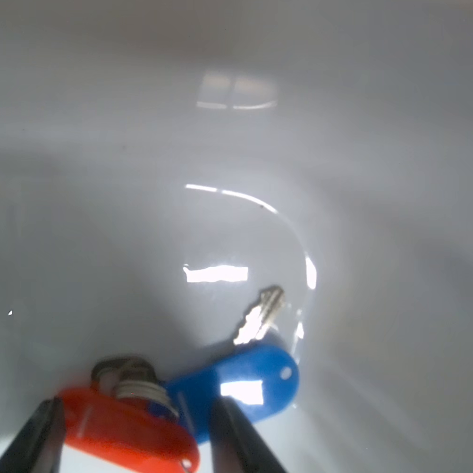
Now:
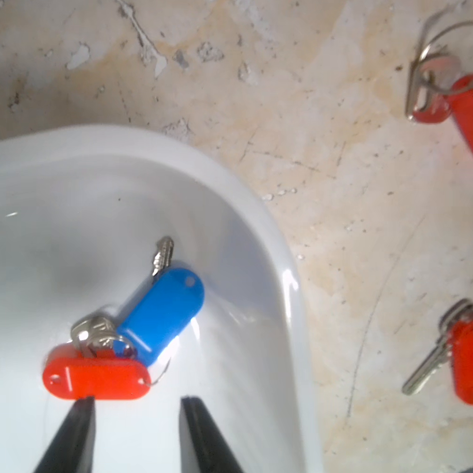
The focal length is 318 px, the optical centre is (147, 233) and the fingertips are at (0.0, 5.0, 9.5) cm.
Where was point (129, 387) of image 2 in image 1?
[157, 462]
